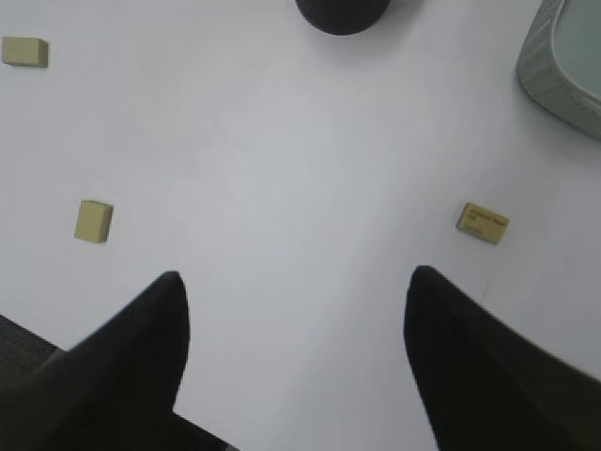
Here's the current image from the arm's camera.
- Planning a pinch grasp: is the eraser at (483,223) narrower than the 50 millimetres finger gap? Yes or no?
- Yes
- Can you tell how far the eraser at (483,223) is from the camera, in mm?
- Approximately 347 millimetres.
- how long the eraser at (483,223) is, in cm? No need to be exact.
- 4 centimetres, roughly.
